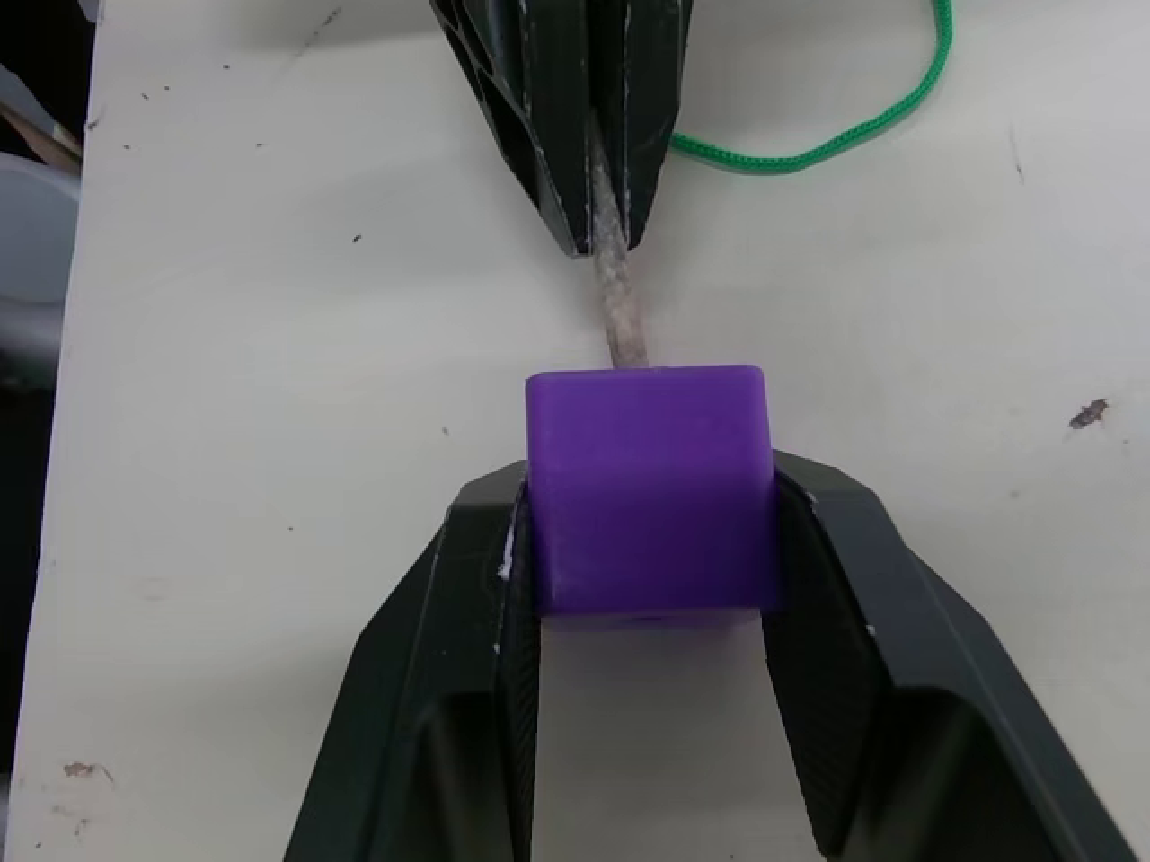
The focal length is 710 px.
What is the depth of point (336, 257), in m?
0.121
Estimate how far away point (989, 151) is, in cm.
12.2
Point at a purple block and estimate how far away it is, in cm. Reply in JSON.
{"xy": [649, 458], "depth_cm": 8.1}
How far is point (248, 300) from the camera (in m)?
0.119
